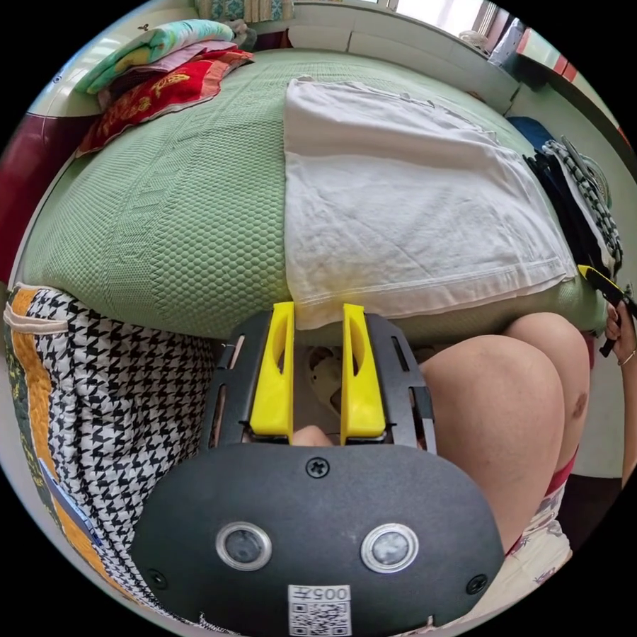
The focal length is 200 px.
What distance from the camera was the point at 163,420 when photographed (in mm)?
298

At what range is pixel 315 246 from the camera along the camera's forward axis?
0.176 metres

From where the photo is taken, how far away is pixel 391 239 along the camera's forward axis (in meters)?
0.185

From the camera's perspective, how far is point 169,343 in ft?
1.039

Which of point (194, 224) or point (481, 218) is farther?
point (481, 218)

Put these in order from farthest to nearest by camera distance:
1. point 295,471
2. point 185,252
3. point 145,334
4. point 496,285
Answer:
point 145,334 > point 496,285 > point 185,252 > point 295,471

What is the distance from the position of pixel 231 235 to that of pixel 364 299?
141 millimetres

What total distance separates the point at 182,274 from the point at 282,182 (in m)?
0.142

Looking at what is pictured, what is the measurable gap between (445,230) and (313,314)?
18.4 centimetres

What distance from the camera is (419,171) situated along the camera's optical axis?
20.3cm

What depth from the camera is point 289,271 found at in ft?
0.567

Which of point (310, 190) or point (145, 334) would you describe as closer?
point (310, 190)

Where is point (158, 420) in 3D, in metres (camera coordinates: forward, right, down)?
(0.288, -0.318, 0.200)

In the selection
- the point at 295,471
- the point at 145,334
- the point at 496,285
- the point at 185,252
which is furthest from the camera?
the point at 145,334

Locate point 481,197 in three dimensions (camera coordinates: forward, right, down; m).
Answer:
(0.208, 0.248, -0.184)

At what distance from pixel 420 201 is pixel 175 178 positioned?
0.306 metres

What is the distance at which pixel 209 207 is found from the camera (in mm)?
174

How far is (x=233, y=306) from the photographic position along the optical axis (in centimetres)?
18.2

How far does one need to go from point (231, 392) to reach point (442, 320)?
0.746 feet

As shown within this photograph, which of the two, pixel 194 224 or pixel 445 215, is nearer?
pixel 194 224

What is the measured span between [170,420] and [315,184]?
19.02 inches

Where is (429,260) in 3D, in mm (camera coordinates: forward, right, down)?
(187, 117, -62)

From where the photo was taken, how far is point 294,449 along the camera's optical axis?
0.051 m
